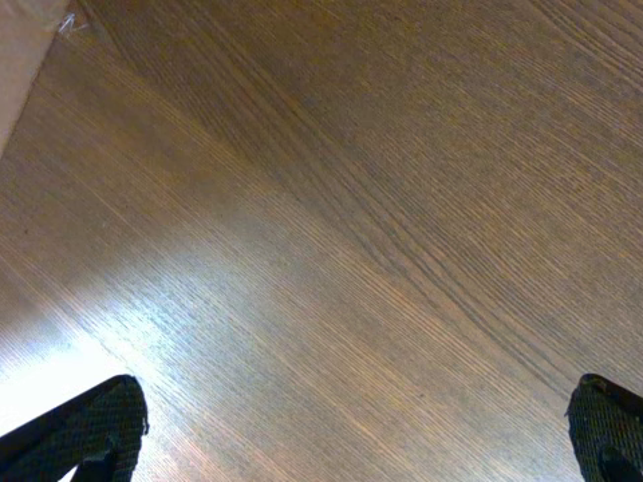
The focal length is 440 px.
<question>Need depth of point (129, 237) from the camera. I need it in metres. No need to be exact. Just the number.</question>
<answer>0.34</answer>
<question>nearer the camera? point (101, 151) or point (272, 165)</question>
<answer>point (272, 165)</answer>
<question>Please report the distance between the lens and point (490, 362). I need it in metres. No need to be exact. Just the number.</question>
<answer>0.26</answer>
<question>Distance of point (356, 417) from the lens (metres)? No need to be exact. Just the number.</question>
<answer>0.30</answer>
<question>What's the range from the camera to point (38, 380) (metres)? No need to be exact. Just the number.</question>
<answer>0.40</answer>
<question>Quick one: depth of point (188, 293) (metres)? No need to be exact. Just the number.</question>
<answer>0.33</answer>
<question>Any idea how far point (356, 417) is from point (490, 362) (metres)? No need to be exact. Just the number.</question>
<answer>0.10</answer>
